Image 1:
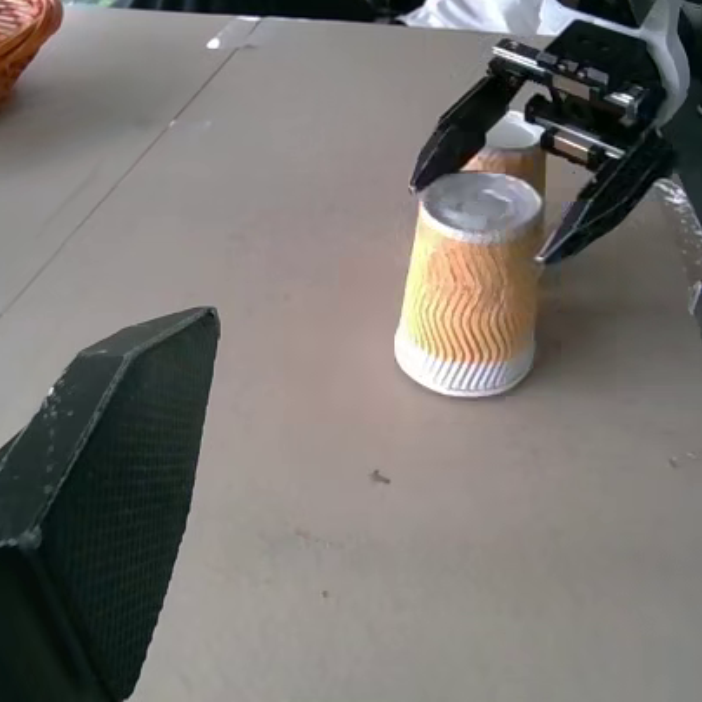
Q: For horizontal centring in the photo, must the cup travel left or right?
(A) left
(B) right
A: (A) left
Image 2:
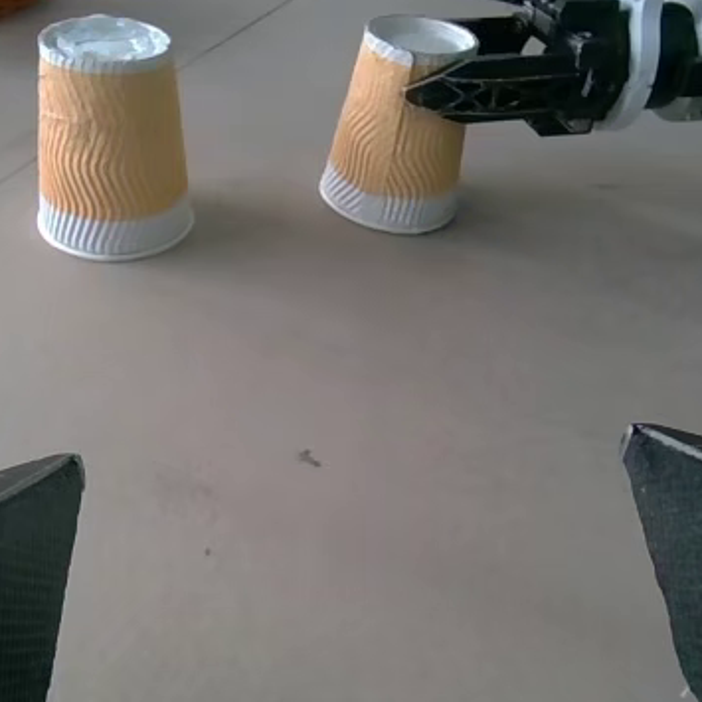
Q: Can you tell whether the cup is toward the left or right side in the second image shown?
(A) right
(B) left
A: (B) left
